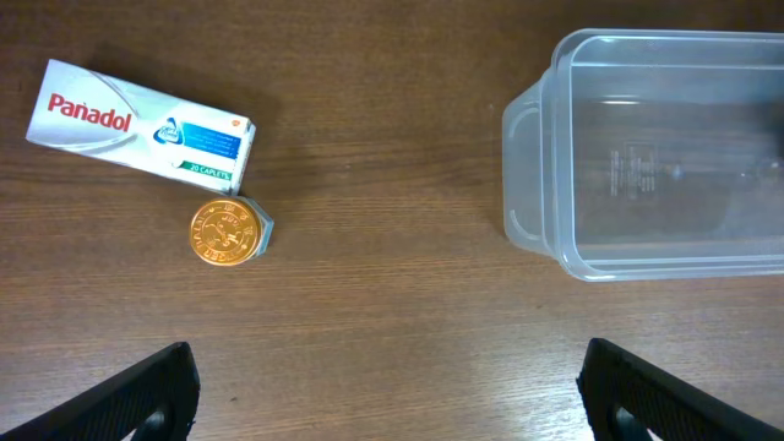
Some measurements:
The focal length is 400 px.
Which side of the white Panadol box at column 107, row 120 do I nudge, left or right, so it ends up closer to the middle of the image?
Answer:
left
If this photo were flipped top to bottom, which half would the white Panadol box at column 107, row 120 appear in, left or right?
Answer:
left
